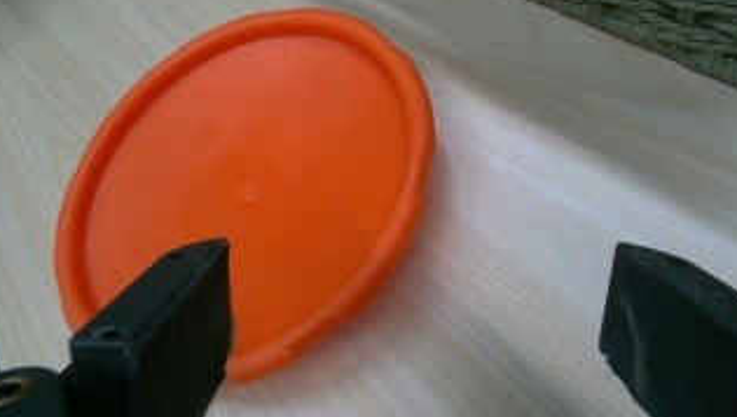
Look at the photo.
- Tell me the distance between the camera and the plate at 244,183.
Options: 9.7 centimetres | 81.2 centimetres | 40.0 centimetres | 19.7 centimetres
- 19.7 centimetres
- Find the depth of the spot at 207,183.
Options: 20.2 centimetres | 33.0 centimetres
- 20.2 centimetres
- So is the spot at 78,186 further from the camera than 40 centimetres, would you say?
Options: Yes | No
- No
